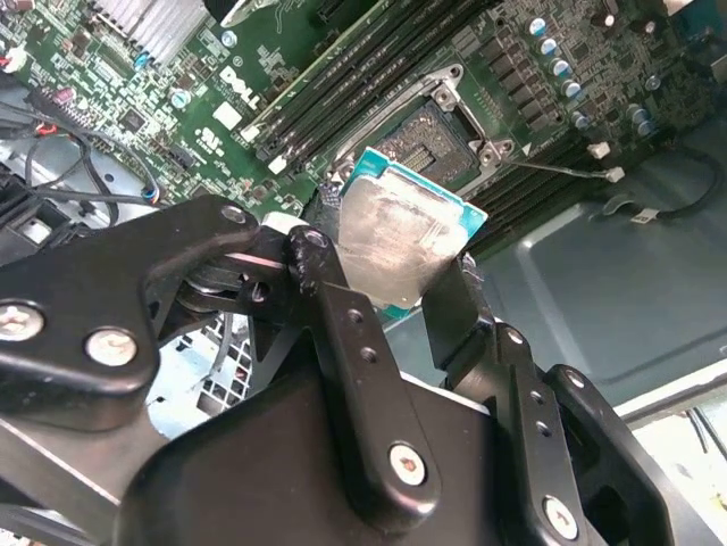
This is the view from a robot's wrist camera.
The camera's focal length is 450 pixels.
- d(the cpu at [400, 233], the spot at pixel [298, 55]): 0.155 metres
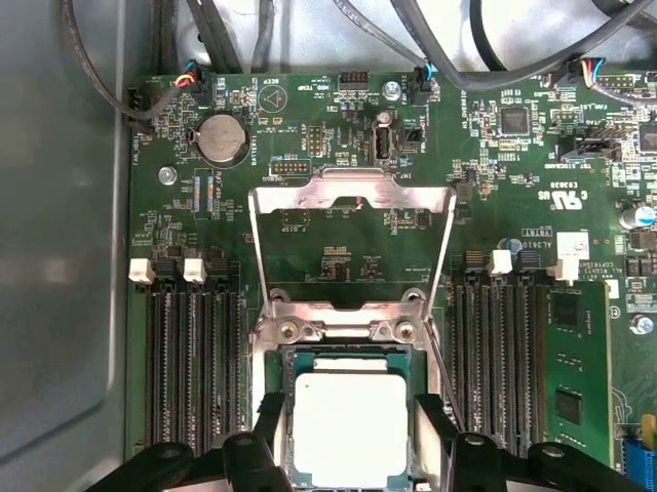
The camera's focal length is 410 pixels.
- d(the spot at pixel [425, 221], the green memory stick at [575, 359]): 0.074 metres
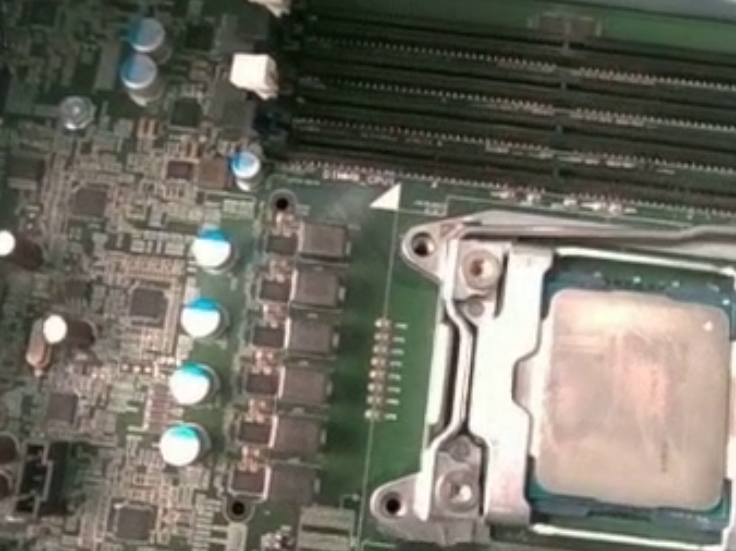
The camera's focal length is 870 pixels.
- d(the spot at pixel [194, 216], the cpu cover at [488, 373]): 0.073 metres
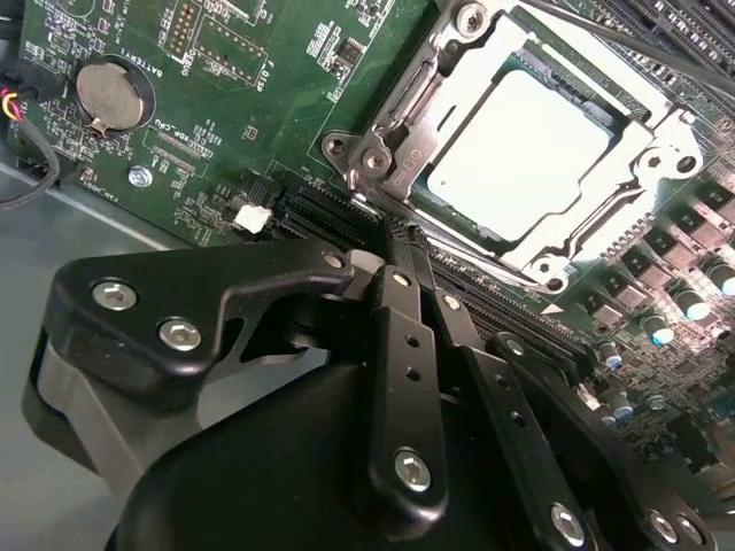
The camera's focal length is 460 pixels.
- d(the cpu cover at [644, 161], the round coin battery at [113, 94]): 0.161 metres
